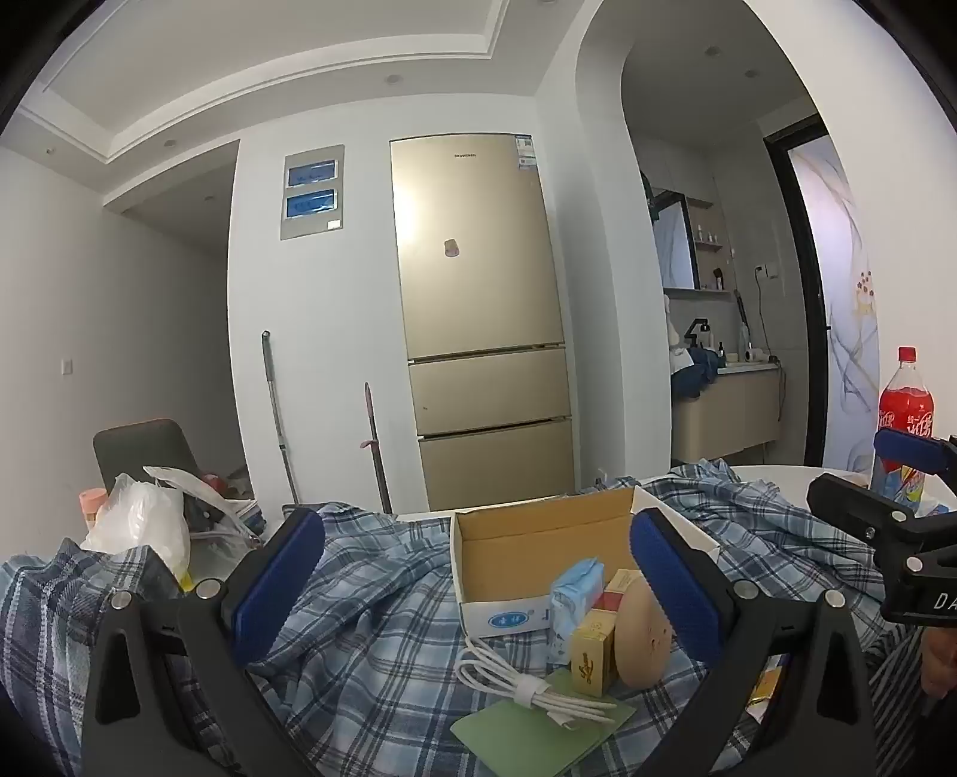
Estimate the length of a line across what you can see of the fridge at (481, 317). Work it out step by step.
Real size ≈ 51.5 cm
Opposite edges: (404, 327), (559, 308)
Apparent size = √((559 − 404)² + (327 − 308)²) = 156 px
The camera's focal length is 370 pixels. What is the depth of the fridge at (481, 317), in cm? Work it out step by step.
Depth = focal length × real size / apparent size = 370 × 51.5 / 156 = 122.1 cm
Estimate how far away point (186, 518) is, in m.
0.342
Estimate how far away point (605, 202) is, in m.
1.246
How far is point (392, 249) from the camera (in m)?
1.570
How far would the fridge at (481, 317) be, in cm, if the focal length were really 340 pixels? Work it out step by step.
Depth = focal length × real size / apparent size = 340 × 51.5 / 156 = 112.2 cm
